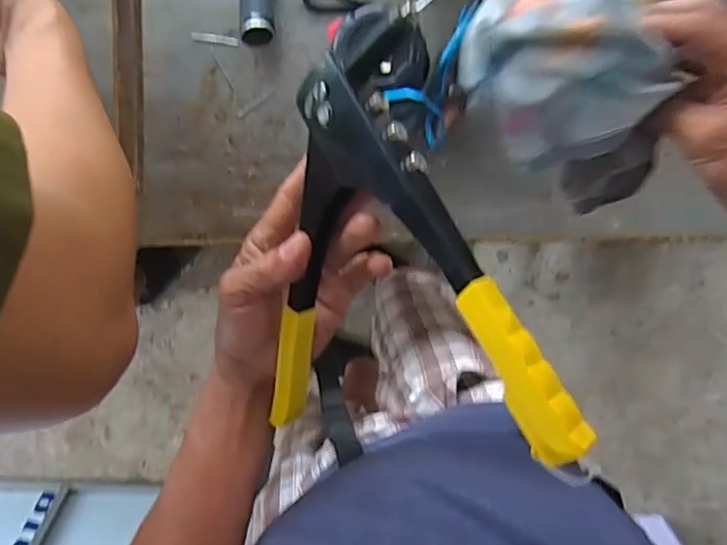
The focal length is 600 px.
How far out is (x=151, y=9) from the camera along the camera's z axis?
1.748ft

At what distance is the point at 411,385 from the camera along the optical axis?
0.597 metres

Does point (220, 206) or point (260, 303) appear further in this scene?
point (220, 206)

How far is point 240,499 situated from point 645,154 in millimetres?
340

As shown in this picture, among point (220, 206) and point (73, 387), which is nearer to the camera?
point (73, 387)

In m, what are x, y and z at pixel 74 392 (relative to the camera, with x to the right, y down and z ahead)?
(-0.124, 0.051, 0.244)

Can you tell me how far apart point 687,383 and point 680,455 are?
0.522 ft

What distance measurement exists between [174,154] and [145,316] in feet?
2.718

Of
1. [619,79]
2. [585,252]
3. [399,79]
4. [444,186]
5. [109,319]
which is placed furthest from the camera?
[585,252]

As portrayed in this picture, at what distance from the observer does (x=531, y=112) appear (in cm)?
35.2

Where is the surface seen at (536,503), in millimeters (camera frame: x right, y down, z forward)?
(96, 131, 357)

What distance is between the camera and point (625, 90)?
0.344 metres

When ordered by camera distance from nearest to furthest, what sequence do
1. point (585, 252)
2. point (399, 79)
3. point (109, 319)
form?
1. point (109, 319)
2. point (399, 79)
3. point (585, 252)

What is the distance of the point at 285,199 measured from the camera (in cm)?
37.9

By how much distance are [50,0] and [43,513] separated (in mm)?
1249

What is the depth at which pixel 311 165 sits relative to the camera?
34.6cm

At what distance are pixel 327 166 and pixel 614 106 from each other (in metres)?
0.163

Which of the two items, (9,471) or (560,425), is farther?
(9,471)

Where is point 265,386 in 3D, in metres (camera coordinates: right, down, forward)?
(-0.067, 0.076, 0.399)

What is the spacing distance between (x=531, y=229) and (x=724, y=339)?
1012 millimetres

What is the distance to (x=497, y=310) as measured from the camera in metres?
0.291

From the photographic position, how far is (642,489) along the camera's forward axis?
1.426 meters

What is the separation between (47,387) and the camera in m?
0.229
